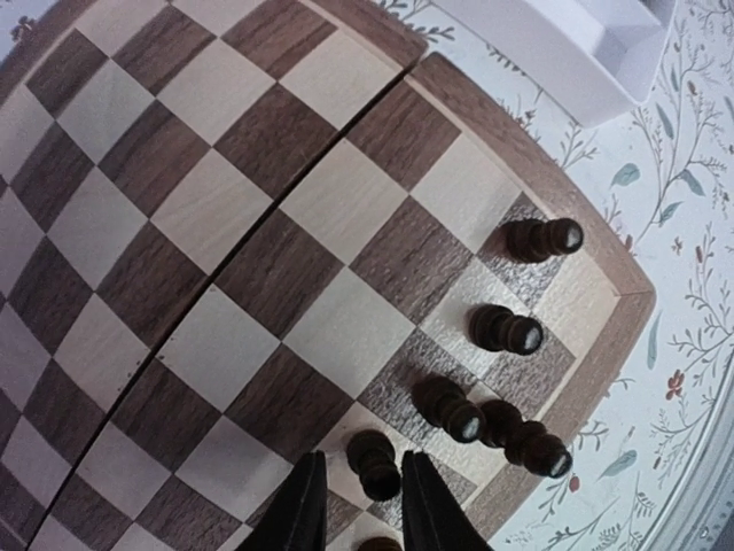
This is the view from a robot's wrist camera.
<question>Estimate the camera's range to the spot at (633,290). Roughly is fine. Reply in plain English.</question>
<answer>Close to 138 mm.</answer>
<question>I'm trying to figure out if the spot at (510,62) or the spot at (60,72) is closer to the camera. Which? Reply in plain English.</question>
<answer>The spot at (60,72) is nearer.</answer>
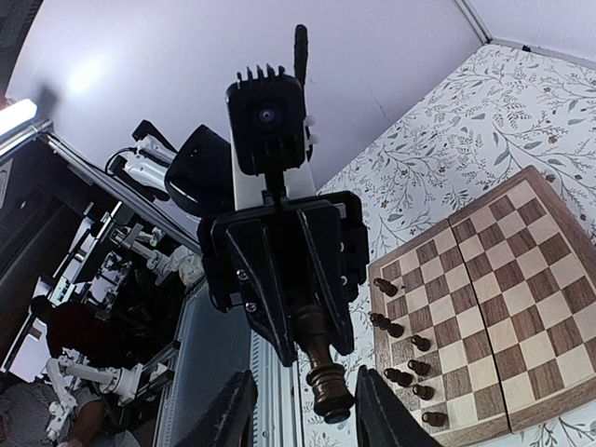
<question>Estimate the camera's range to the spot at (462,330). Roughly is fine. Reply in plain English.</question>
<answer>Close to 297 mm.</answer>
<question>I'm trying to figure out if the spot at (372,132) or the spot at (373,253) is closer to the camera. Which? Reply in plain English.</question>
<answer>The spot at (373,253) is nearer.</answer>
